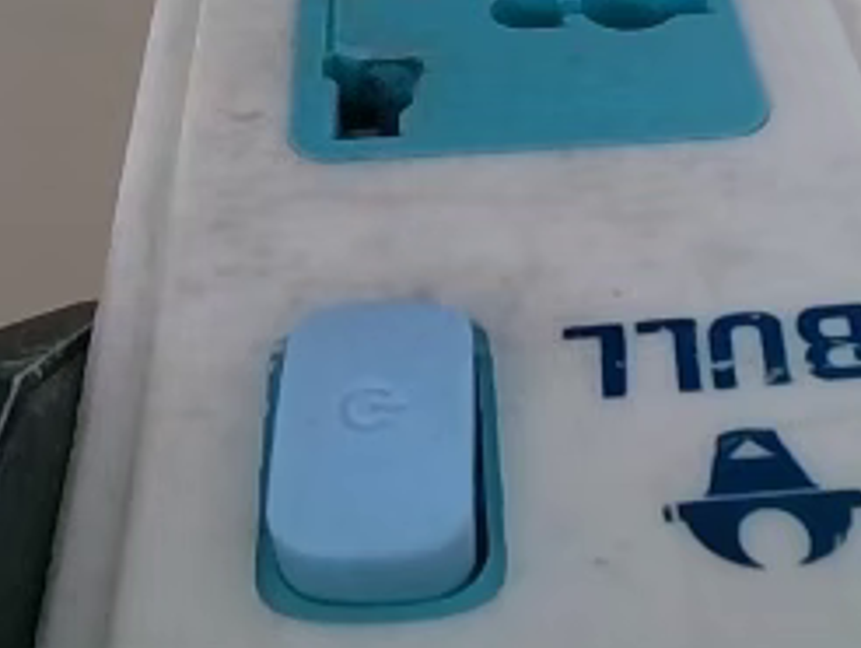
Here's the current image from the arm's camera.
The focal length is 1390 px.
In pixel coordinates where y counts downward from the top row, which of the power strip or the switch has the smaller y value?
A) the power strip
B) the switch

A

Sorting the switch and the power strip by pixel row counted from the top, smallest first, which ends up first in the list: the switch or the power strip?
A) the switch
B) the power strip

B

